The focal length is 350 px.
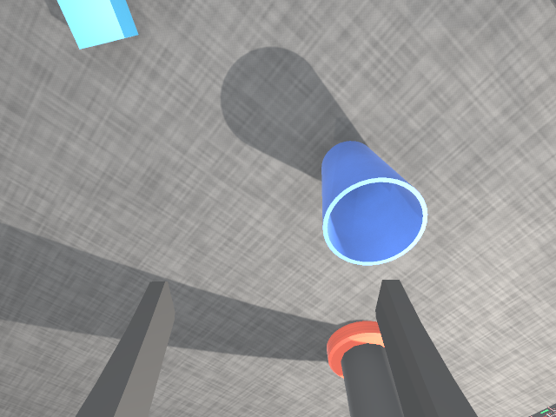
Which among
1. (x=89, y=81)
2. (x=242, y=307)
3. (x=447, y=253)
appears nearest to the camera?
(x=89, y=81)

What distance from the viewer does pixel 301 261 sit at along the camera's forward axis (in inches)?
14.51

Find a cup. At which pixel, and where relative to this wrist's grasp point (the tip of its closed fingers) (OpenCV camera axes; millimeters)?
(369, 208), offset (77, -27, 181)

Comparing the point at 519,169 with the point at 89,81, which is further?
the point at 519,169

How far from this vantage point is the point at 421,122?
0.967 feet

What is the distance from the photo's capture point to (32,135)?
0.978ft

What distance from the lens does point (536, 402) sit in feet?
1.646

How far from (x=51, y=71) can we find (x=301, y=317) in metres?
0.340

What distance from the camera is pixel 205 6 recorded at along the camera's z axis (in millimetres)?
251

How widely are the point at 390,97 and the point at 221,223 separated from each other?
19.0cm

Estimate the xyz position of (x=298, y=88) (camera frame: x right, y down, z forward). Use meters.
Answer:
(0.016, -0.096, 0.280)

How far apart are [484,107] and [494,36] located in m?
0.053

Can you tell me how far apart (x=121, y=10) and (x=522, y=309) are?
0.495 meters

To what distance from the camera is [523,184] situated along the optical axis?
0.325 meters

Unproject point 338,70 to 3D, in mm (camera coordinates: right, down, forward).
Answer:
(47, -108, 274)

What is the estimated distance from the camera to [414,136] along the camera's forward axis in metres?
0.301

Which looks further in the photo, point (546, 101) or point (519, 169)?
point (519, 169)

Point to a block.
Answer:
[98,21]

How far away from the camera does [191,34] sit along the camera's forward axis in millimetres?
260
